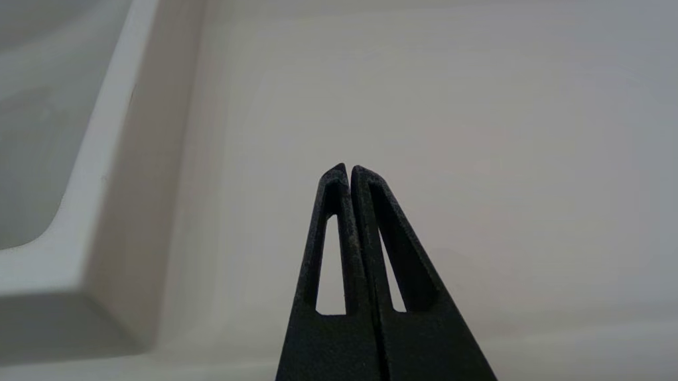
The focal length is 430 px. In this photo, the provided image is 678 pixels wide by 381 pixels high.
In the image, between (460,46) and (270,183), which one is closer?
(270,183)

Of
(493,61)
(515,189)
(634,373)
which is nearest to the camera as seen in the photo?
(634,373)

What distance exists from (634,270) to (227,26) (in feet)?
1.026

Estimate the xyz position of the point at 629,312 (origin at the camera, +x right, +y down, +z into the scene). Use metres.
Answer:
(0.133, 0.056, 0.197)

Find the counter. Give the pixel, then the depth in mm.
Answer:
(460,122), 269 mm

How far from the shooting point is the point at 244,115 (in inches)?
10.97

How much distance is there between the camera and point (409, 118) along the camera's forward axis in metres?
0.272

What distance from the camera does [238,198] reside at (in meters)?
0.242

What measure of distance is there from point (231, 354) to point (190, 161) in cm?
12.2

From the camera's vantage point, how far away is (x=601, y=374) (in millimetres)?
182

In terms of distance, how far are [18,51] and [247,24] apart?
21.8 cm

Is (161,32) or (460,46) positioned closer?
(161,32)

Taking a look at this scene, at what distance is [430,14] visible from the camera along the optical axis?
13.19 inches

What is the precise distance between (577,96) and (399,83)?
11.3cm

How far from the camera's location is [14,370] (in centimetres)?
19.0

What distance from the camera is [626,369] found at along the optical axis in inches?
7.19

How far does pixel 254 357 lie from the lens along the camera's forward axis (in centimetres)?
19.0

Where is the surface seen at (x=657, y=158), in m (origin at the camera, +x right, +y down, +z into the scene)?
(0.181, -0.018, 0.248)
